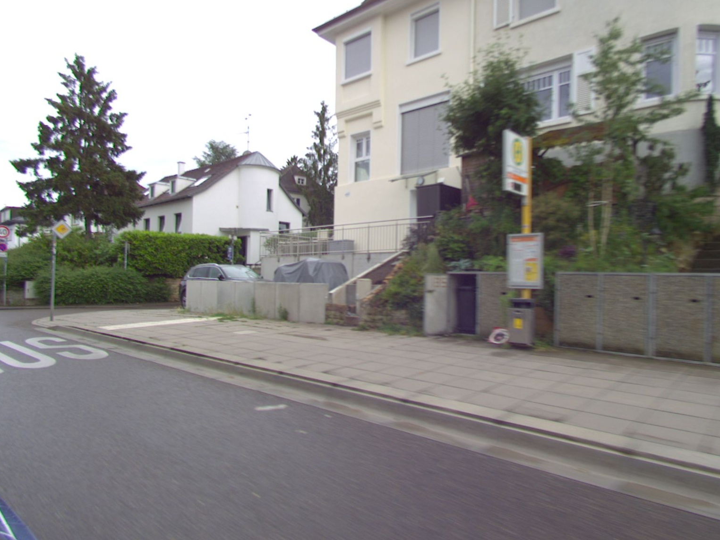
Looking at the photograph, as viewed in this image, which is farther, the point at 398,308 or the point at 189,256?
the point at 189,256

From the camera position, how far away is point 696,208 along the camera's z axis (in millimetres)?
8875

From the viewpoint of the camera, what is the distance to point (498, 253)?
33.4ft

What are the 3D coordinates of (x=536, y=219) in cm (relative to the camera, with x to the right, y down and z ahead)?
(365, -101, 967)

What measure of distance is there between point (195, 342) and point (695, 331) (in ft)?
27.4

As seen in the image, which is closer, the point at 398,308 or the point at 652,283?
the point at 652,283

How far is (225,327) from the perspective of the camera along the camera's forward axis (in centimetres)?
1199

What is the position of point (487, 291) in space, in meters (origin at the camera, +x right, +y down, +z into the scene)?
(2.34, 0.38, 8.60)

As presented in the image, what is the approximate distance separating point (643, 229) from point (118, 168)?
29.0 metres

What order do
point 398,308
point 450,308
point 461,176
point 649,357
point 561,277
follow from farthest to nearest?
point 461,176 → point 398,308 → point 450,308 → point 561,277 → point 649,357

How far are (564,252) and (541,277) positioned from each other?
6.39 feet

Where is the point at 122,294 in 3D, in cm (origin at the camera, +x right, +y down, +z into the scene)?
(-1176, 119, 2350)

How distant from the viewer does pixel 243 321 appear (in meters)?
13.3

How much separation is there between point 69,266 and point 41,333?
14422mm

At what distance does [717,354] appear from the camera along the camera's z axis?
629 cm

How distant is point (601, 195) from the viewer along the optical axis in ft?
32.5

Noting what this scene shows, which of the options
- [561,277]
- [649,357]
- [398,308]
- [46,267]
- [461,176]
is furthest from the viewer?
[46,267]

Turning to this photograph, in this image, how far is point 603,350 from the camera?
23.8ft

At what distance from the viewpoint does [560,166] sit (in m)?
10.4

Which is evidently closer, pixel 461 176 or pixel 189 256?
pixel 461 176

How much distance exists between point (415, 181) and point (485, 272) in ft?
23.6

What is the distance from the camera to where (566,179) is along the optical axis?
10.3 meters

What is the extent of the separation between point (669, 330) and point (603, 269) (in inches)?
64.1
